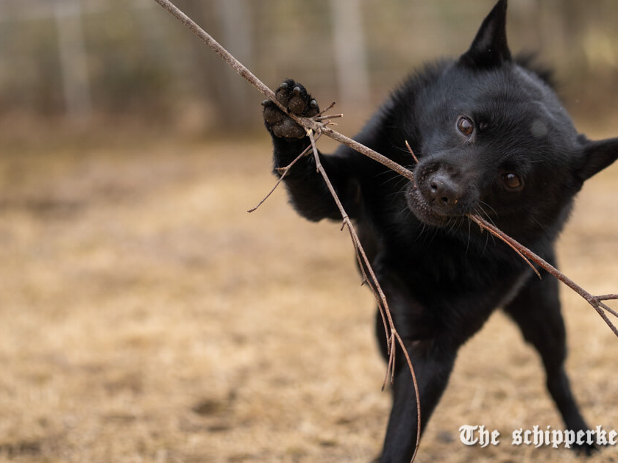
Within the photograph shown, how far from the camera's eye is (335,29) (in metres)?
11.5

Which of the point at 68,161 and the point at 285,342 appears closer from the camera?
the point at 285,342

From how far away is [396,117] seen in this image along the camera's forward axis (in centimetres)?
269

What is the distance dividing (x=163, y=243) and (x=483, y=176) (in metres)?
4.68

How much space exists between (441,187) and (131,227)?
209 inches

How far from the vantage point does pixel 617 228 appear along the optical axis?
21.5 feet

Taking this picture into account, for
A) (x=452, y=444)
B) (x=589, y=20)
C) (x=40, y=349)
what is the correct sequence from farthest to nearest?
(x=589, y=20) → (x=40, y=349) → (x=452, y=444)

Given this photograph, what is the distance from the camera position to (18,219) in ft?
23.6

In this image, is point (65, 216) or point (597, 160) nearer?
point (597, 160)

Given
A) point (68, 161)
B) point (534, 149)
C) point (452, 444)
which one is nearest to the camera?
point (534, 149)

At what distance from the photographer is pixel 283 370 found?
13.7ft

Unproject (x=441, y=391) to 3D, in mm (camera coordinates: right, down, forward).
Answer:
(422, 511, 2484)

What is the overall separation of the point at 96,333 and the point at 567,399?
281 cm

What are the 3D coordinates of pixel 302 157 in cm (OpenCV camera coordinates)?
(-2, -22, 236)

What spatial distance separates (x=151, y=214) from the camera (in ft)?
24.6

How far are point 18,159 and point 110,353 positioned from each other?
5.71 m

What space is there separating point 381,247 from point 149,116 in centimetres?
984

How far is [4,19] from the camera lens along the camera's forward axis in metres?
12.1

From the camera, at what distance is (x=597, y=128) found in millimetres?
10153

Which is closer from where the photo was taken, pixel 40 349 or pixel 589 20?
pixel 40 349

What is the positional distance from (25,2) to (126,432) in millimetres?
10497

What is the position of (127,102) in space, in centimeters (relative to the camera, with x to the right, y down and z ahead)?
(-278, -198, 1210)

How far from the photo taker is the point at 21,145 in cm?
1033
